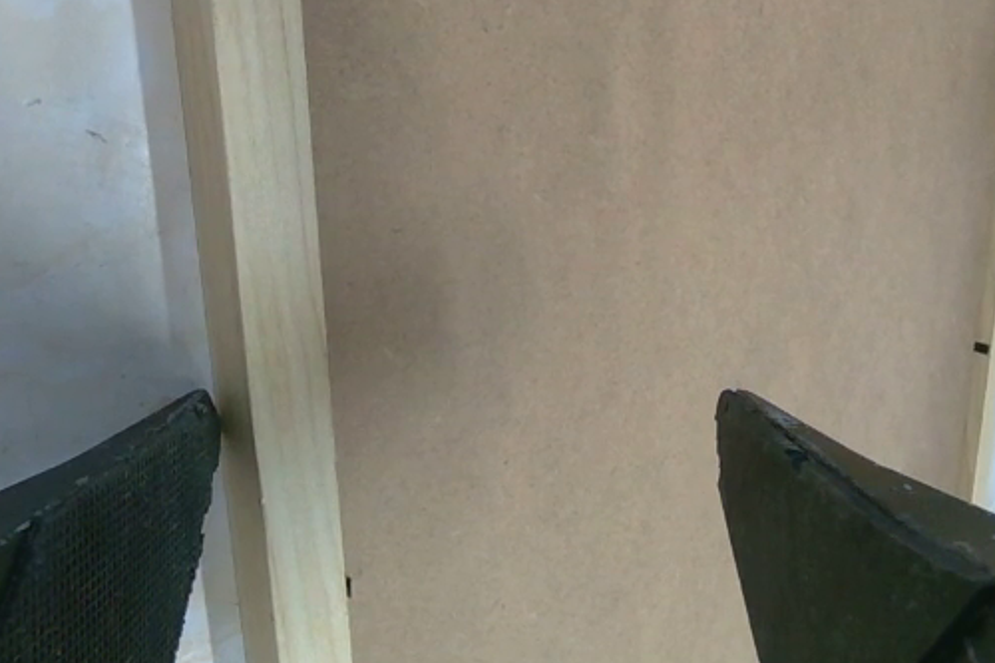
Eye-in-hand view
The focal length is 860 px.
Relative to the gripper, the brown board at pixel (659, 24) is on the right.
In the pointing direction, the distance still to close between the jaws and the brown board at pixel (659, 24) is 4.0 inches.
